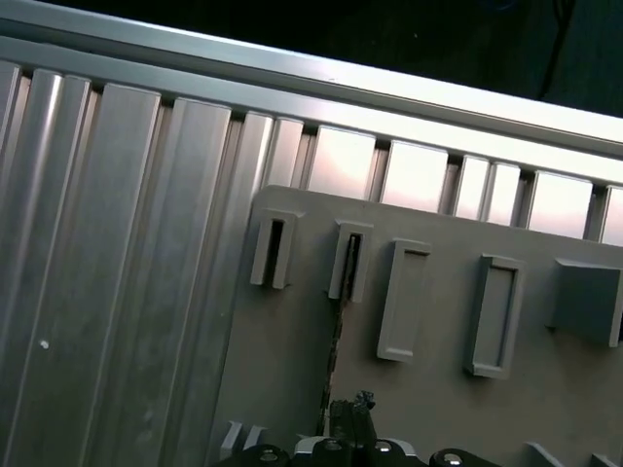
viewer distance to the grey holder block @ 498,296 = 191 mm
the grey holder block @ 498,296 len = 59 mm
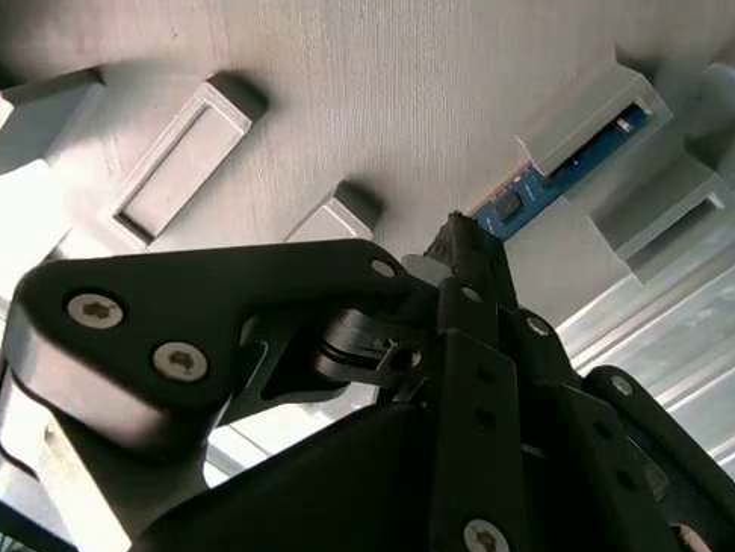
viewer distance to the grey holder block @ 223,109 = 168 mm
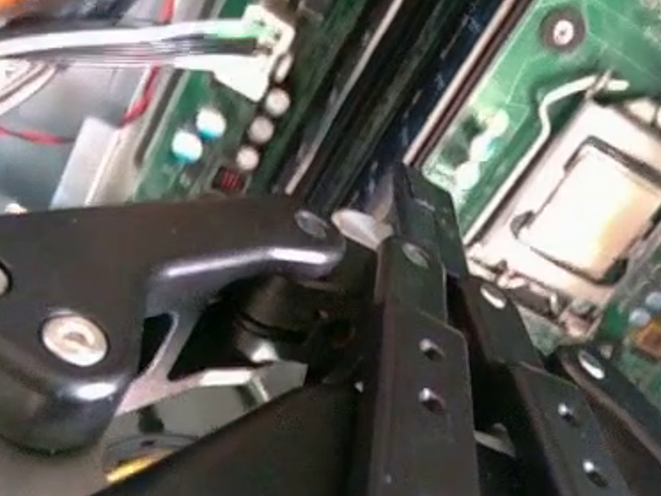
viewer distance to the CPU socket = 200 mm
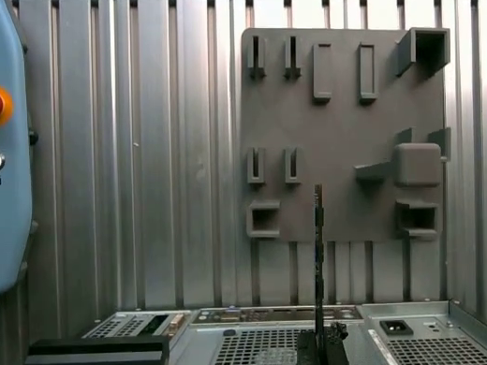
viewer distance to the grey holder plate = 377 mm
